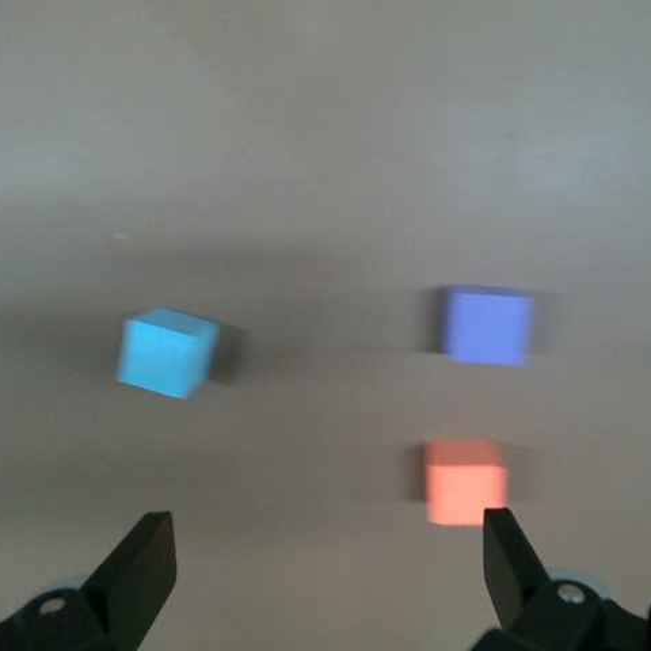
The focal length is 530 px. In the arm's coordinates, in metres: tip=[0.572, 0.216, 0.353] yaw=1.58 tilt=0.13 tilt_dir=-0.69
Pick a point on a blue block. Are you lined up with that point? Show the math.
Blue block: pixel (488, 319)
Spot straight below the gripper: (380, 309)
Gap right in the image ≈ 0.096 m
Gap up in the image ≈ 0.002 m
Image right, in the arm's axes = (cos(yaw), sin(yaw)) = (cos(1.58), sin(1.58)) = (-0.009, 1.000)
Image up, in the arm's axes = (-sin(yaw), cos(yaw)) = (-1.000, -0.009)
Move = gap right * image right + gap up * image up = 0.096 * (-0.009, 1.000) + 0.002 * (-1.000, -0.009) = (-0.003, 0.096) m
New position = tip + move = (0.572, 0.216) + (-0.003, 0.096) = (0.569, 0.312) m
Length of the move = sqrt((-0.003)^2 + 0.096^2) = 0.096 m
Lined up (within 0.02 m)? 0.096 >= 0.02, so no
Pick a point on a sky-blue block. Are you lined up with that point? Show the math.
Sky-blue block: pixel (168, 346)
Spot straight below the gripper: (380, 309)
Gap right in the image ≈ -0.187 m
Gap up in the image ≈ -0.022 m
Image right, in the arm's axes = (cos(yaw), sin(yaw)) = (cos(1.58), sin(1.58)) = (-0.009, 1.000)
Image up, in the arm's axes = (-sin(yaw), cos(yaw)) = (-1.000, -0.009)
Move = gap right * image right + gap up * image up = -0.187 * (-0.009, 1.000) + (-0.022) * (-1.000, -0.009) = (0.024, -0.187) m
New position = tip + move = (0.572, 0.216) + (0.024, -0.187) = (0.596, 0.029) m
Length of the move = sqrt(0.024^2 + (-0.187)^2) = 0.189 m
Lined up (within 0.02 m)? 0.189 >= 0.02, so no
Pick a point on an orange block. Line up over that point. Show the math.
Orange block: pixel (467, 475)
Spot straight below the gripper: (380, 309)
Gap right in the image ≈ 0.083 m
Gap up in the image ≈ -0.148 m
Image right, in the arm's axes = (cos(yaw), sin(yaw)) = (cos(1.58), sin(1.58)) = (-0.009, 1.000)
Image up, in the arm's axes = (-sin(yaw), cos(yaw)) = (-1.000, -0.009)
Move = gap right * image right + gap up * image up = 0.083 * (-0.009, 1.000) + (-0.148) * (-1.000, -0.009) = (0.147, 0.084) m
New position = tip + move = (0.572, 0.216) + (0.147, 0.084) = (0.719, 0.300) m
Length of the move = sqrt(0.147^2 + 0.084^2) = 0.169 m
Lined up before moving (within 0.02 m)? 0.169 >= 0.02, so no
